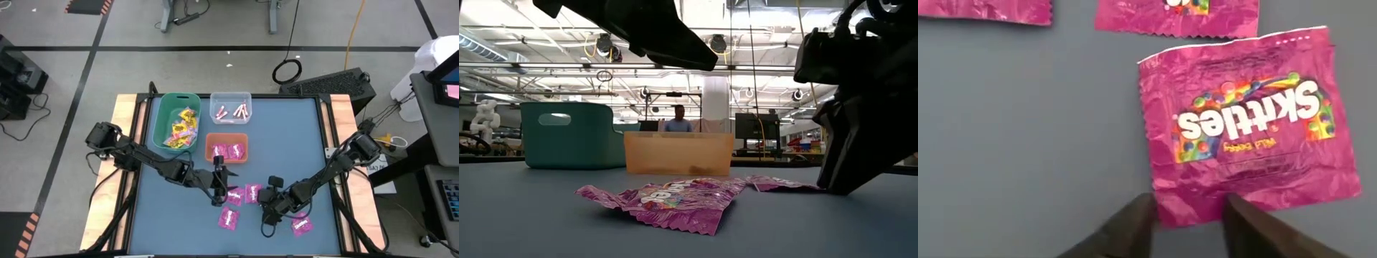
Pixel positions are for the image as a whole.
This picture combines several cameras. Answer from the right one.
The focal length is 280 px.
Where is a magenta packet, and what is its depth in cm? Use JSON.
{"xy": [1190, 205], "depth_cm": 10.6}
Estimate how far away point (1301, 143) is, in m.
0.108
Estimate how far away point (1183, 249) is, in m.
0.105
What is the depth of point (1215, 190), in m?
0.107
